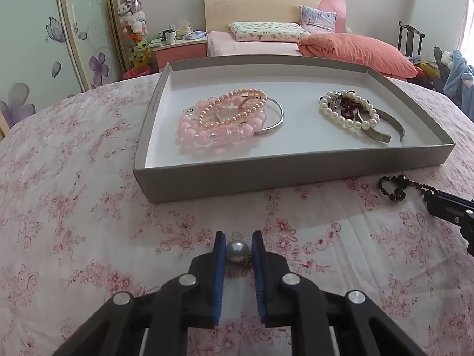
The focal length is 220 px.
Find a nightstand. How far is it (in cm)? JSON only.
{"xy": [184, 50], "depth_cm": 150.5}
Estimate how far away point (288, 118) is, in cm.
21.0
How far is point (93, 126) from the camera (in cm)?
21.6
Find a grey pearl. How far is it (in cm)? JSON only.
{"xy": [236, 250], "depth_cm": 11.5}
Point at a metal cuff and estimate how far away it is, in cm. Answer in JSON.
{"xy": [380, 137], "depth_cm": 18.6}
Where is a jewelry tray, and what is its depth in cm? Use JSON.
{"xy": [232, 170], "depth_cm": 13.0}
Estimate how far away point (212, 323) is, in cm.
6.3
